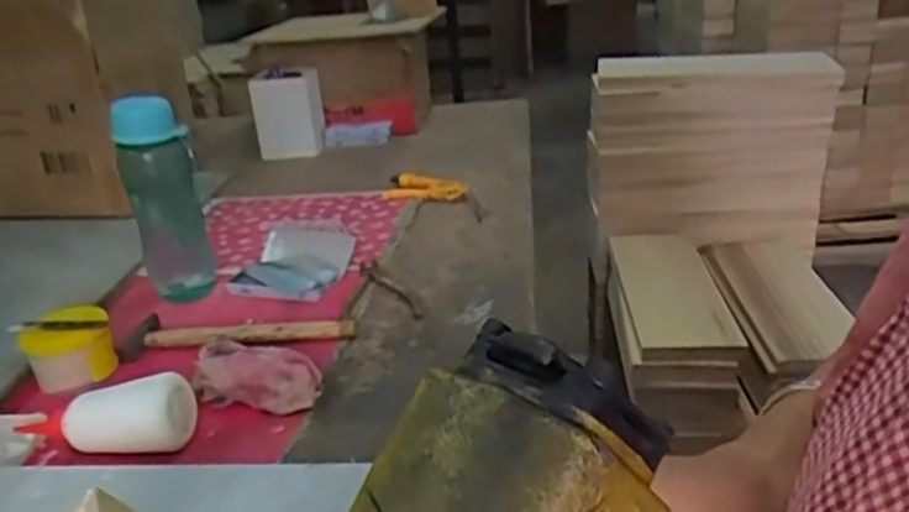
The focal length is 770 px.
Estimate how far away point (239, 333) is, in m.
0.809
